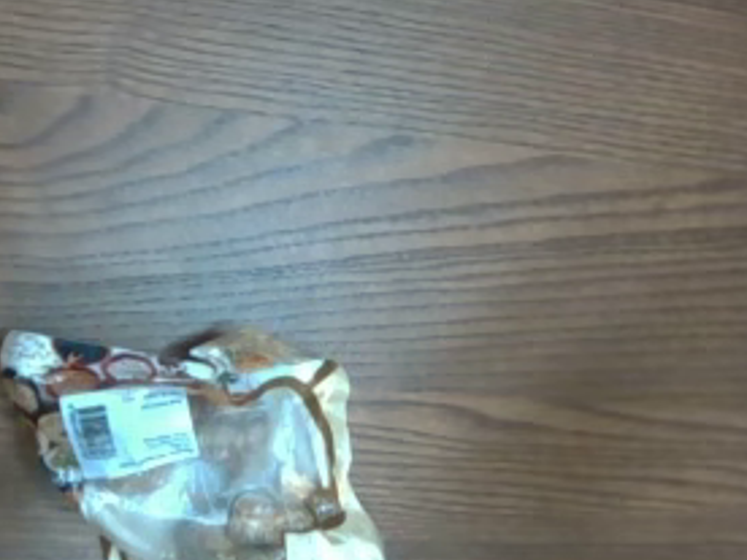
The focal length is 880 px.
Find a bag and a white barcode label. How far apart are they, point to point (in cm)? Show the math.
Bag: at (215, 558), depth ≈ 37.7 cm
White barcode label: at (128, 428), depth ≈ 34.9 cm
Gap in the image plane ≈ 6.5 cm
Depth gap = 37.7 − 34.9 = 2.8 cm
Straight-line distance = √(gap in the image plane² + depth gap²) = √(6.5² + 2.8²) = 7.1 cm
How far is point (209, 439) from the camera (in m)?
0.367
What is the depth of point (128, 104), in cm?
37.7
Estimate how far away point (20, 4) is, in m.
0.363
